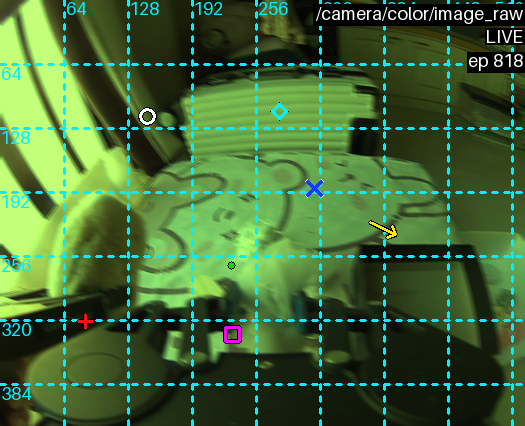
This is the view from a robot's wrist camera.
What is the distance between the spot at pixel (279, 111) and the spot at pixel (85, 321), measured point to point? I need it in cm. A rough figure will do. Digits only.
53
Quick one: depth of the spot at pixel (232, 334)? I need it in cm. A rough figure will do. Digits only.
32
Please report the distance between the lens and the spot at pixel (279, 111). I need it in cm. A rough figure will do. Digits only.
50
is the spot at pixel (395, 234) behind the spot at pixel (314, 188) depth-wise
no
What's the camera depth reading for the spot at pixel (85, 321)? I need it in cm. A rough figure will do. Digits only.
10
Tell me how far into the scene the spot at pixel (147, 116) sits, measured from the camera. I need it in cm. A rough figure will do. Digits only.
51
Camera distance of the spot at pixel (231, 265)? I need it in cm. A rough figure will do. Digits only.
40
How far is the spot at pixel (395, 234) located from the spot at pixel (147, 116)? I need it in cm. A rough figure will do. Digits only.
62
